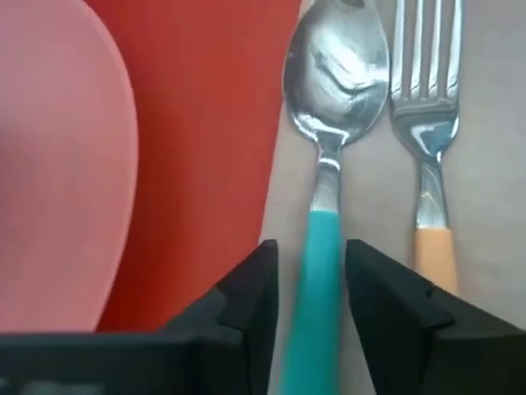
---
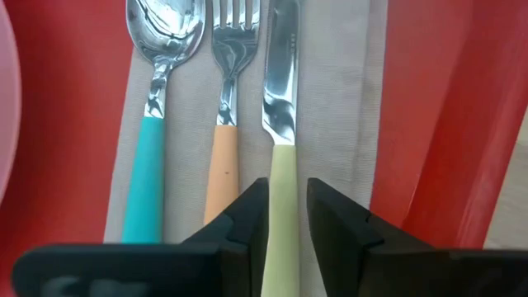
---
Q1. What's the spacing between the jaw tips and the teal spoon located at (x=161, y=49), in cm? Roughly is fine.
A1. 10 centimeters

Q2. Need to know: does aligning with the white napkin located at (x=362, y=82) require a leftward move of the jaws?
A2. no

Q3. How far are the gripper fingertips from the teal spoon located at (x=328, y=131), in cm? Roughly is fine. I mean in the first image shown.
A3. 5 centimeters

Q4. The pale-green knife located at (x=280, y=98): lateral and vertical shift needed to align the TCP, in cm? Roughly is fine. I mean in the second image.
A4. left 0 centimeters and up 3 centimeters

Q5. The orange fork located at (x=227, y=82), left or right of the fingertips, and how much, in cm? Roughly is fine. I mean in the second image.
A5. left 3 centimeters

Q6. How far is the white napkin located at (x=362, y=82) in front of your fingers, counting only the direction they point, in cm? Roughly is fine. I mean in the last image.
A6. 3 centimeters

